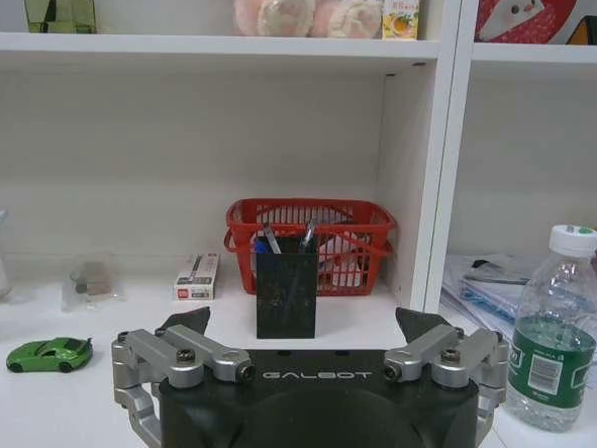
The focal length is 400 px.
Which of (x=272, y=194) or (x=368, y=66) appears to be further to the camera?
(x=272, y=194)

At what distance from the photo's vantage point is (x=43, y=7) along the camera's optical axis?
577 mm

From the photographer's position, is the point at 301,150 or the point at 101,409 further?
the point at 301,150

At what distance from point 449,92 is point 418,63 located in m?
0.065

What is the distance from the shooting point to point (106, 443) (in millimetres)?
320

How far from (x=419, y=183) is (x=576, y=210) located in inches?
17.56

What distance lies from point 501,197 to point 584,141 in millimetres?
169

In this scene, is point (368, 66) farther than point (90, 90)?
No

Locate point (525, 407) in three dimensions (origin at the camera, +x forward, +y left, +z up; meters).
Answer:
(0.357, -0.203, -0.163)

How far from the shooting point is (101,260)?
27.21 inches

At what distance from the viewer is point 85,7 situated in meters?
0.577

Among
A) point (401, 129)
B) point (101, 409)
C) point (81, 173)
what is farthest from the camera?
point (81, 173)

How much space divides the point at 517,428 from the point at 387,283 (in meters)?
0.297

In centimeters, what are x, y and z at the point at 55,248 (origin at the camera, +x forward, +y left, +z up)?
(73.2, 46.3, -4.6)

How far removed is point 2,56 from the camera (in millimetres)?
464

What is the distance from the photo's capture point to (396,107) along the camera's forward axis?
0.603 m

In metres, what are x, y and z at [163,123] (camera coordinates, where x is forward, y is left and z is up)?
(0.679, 0.236, 0.174)

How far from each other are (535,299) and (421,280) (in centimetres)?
17.9

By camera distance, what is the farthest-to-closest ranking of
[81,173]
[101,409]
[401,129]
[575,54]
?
[81,173], [401,129], [575,54], [101,409]

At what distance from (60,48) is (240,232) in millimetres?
304

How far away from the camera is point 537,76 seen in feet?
1.905

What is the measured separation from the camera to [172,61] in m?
0.493

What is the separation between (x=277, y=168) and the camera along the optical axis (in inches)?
27.89
